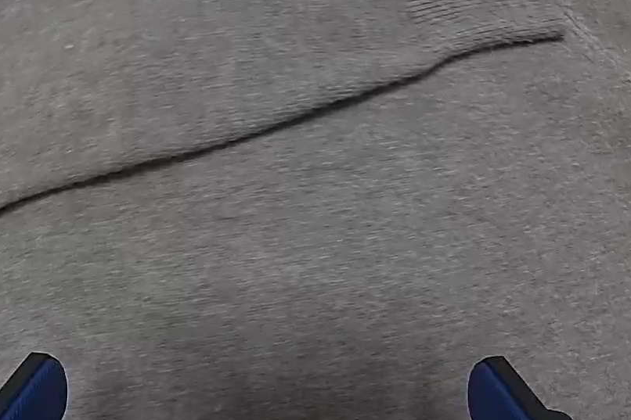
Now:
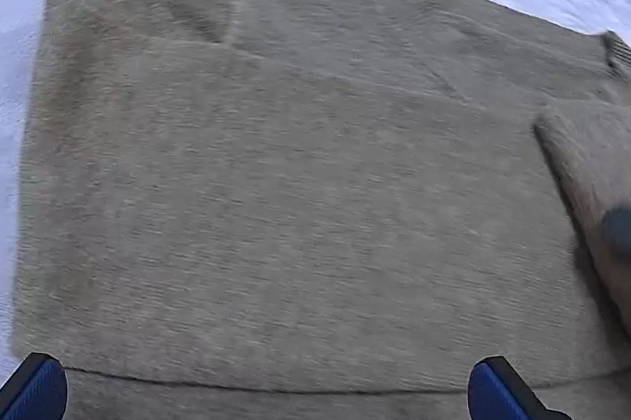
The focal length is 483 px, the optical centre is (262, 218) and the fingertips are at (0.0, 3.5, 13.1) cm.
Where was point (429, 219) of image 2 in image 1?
[37, 54]
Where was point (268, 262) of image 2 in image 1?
out of view
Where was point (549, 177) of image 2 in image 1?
out of view
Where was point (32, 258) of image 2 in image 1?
out of view
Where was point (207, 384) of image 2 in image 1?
out of view
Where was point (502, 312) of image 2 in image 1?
[95, 102]
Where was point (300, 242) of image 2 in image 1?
out of view
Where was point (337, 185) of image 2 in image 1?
out of view
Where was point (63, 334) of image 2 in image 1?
out of view
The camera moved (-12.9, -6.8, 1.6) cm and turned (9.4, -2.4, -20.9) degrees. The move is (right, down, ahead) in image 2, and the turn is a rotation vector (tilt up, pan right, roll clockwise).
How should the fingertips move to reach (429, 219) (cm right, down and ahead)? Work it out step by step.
In image 1: (37, 54)
Lens distortion: too large to triangulate
Estimated depth ≈ 18.5 cm
Right of the camera ≈ 6.6 cm
Down from the camera ≈ 0.1 cm
From the fingertips = (right, down, depth) - fingertips = (6.6, 0.1, 18.5) - (0.0, 3.5, 13.1) = (6.6, -3.4, 5.4) cm
Would closing now pinch that exact spot? no
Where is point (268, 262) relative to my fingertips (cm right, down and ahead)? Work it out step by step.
In image 1: out of view, so can't triangulate
Estimated depth ≈ 17.3 cm
Right of the camera = (x - centre x) * depth / focal length = (268 - 262) * 17.3 / 483 = 0.2 cm
Down from the camera = (y - centre y) * depth / focal length = (262 - 218) * 17.3 / 483 = 1.6 cm
From the fingertips = (right, down, depth) - fingertips = (0.2, 1.6, 17.3) - (0.0, 3.5, 13.1) = (0.2, -1.9, 4.2) cm
Would closing now pinch that exact spot? no
